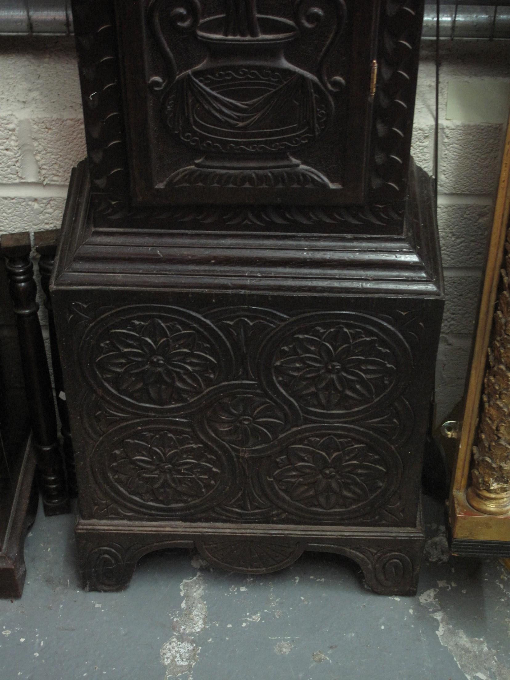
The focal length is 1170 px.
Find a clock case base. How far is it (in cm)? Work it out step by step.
Location: (249, 550)
Edge pixels: (78, 544), (421, 553)
Size in pixels = √((421 − 78)² + (553 − 544)²) = 343 px
Physical size ≈ 52.0 cm
Distance = focal length × physical size ÷ size in pixels = 1170 × 52.0 ÷ 343 = 177.4 cm
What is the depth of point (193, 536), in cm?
176.4
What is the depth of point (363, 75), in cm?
145.8
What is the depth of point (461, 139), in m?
1.771
